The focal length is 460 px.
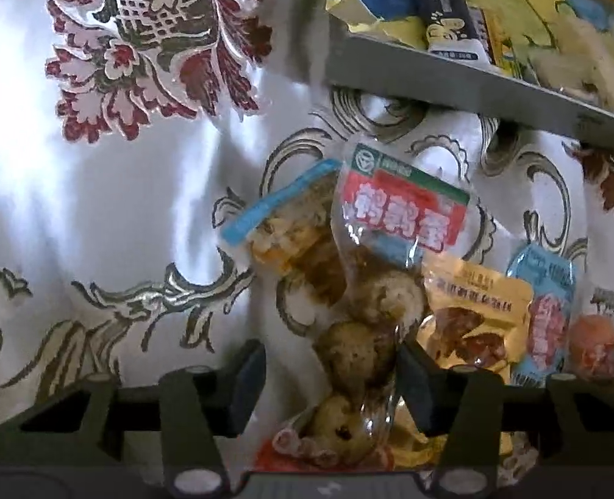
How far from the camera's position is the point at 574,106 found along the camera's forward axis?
0.232 meters

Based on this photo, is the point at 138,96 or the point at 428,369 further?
the point at 138,96

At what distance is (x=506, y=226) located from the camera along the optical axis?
22.2cm

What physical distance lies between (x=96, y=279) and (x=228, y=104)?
0.105 m

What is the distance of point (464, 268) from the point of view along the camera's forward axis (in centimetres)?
21.1

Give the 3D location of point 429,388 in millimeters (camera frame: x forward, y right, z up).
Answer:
(102, 29, -33)

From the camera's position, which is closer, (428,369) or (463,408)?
(463,408)

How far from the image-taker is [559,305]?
0.213 metres

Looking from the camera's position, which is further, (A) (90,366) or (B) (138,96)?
(B) (138,96)

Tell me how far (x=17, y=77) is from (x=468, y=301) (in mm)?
219

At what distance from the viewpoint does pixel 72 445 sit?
0.216 feet

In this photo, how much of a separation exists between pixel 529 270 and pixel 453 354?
7.2 centimetres

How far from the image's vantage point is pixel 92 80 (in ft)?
0.545

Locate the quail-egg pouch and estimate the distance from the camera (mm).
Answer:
(376,280), 178 mm

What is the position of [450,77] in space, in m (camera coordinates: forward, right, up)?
(0.226, 0.078, 0.094)

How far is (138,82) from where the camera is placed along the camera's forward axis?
17.9 centimetres

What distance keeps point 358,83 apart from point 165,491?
224mm

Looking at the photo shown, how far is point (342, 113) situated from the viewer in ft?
0.813
